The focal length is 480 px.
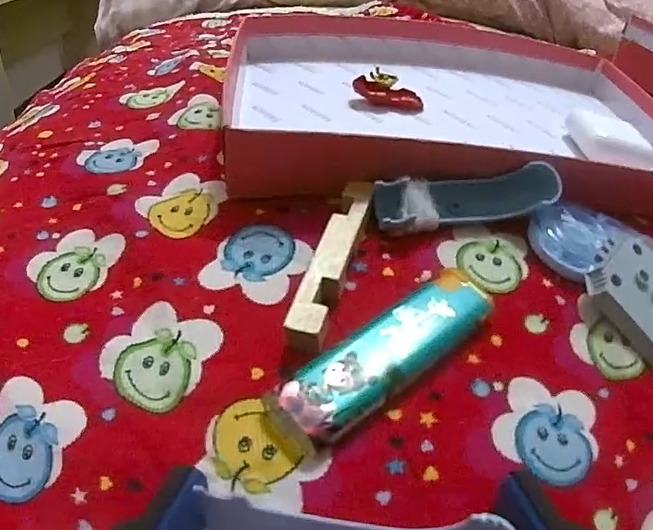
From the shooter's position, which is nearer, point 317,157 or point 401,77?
point 317,157

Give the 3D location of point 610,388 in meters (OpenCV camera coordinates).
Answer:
(0.097, 0.039, 0.138)

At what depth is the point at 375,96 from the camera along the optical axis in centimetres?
25.2

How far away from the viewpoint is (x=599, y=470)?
11.6cm

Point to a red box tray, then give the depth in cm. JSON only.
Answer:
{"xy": [447, 174], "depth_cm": 18.6}

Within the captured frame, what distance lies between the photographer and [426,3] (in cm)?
69.9

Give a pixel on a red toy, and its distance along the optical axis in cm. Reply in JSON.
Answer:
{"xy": [387, 89], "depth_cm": 25.5}

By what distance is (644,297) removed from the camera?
150 millimetres

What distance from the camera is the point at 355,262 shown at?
0.172 metres

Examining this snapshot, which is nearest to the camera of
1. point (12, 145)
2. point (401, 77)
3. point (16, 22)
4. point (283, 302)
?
point (283, 302)

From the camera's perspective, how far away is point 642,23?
19.38 inches

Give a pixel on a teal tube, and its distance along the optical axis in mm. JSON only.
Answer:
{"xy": [382, 359], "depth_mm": 132}

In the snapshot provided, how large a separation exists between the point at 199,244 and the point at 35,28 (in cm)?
192.2

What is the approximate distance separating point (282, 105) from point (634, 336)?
0.207 meters

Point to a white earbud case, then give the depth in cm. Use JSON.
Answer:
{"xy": [611, 135], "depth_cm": 22.9}

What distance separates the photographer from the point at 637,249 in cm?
16.4

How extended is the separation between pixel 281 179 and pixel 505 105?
0.177 m

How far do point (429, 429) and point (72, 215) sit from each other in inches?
6.59

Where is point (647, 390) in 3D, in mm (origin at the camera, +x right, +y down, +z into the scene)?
(115, 40, 137)

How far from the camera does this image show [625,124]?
9.71 inches

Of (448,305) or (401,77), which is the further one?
(401,77)
